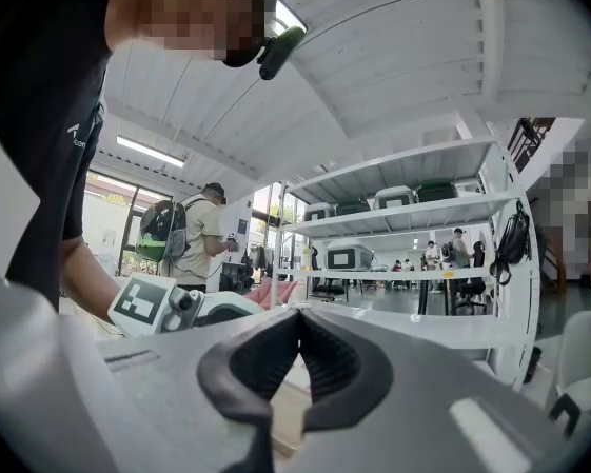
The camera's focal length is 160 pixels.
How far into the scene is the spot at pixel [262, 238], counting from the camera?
Approx. 563.2 cm.
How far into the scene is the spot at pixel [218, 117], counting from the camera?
Approx. 197.5 cm.
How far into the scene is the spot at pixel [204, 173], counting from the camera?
Approx. 353.8 cm.
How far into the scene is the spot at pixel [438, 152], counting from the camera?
Approx. 88.4 cm.
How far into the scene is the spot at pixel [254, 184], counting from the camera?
Approx. 374.4 cm.
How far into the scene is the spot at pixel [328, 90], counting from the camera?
Approx. 149.9 cm.
